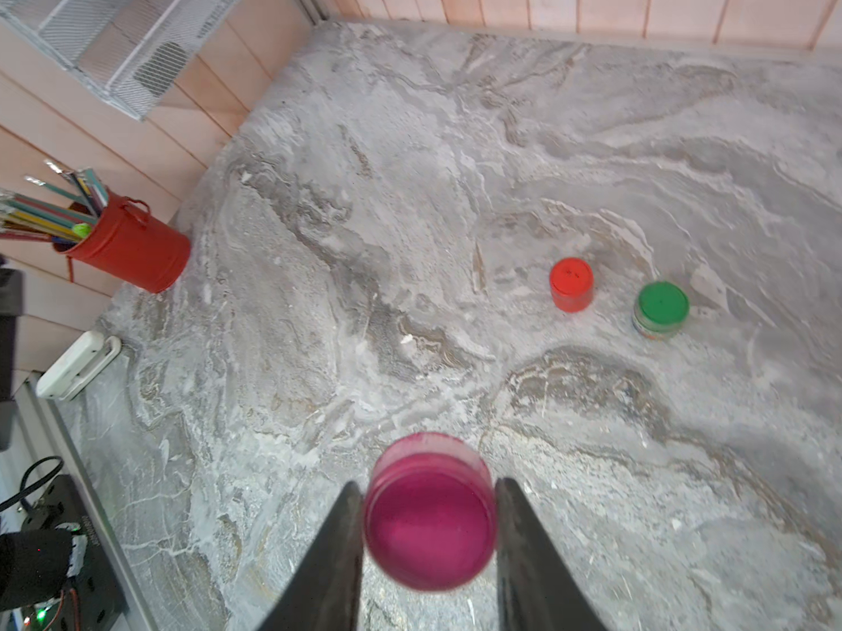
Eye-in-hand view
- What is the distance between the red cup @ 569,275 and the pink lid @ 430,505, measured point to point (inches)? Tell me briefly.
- ~9.8 inches
